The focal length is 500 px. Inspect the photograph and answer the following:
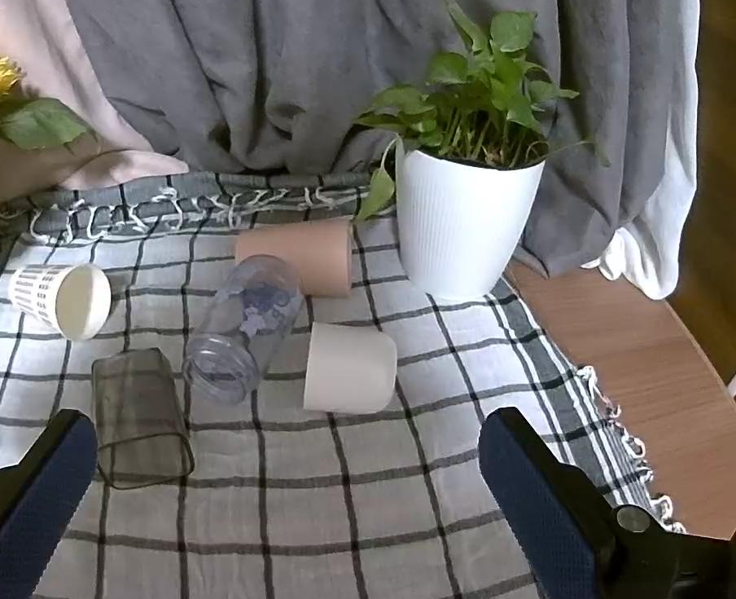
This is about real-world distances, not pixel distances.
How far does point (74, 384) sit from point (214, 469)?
137mm

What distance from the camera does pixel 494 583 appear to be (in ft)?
0.887

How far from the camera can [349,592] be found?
10.14 inches

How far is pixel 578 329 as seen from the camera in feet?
1.378

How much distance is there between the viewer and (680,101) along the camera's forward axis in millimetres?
313

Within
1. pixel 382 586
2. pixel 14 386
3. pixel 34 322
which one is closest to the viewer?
pixel 382 586

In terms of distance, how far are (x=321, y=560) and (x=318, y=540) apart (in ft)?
0.043

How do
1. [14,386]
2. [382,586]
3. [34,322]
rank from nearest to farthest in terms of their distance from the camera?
1. [382,586]
2. [14,386]
3. [34,322]

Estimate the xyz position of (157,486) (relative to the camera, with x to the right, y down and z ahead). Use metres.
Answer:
(-0.129, 0.123, 0.283)

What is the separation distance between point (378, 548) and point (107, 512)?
0.553ft

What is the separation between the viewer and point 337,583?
0.261 metres

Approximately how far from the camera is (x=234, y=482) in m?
0.297

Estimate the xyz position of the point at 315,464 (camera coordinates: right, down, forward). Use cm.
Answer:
(-3.2, 10.9, 31.5)

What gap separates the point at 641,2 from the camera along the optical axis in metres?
0.296

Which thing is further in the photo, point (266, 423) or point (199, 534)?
point (266, 423)

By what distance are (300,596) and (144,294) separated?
285mm

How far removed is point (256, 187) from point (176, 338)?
200 millimetres

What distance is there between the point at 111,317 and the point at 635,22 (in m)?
0.501

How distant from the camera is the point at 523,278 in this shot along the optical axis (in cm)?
46.9

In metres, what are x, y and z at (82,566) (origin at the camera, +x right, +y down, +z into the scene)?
(-0.154, 0.159, 0.222)

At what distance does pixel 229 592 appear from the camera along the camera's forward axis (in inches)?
9.48

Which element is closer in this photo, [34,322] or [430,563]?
[430,563]
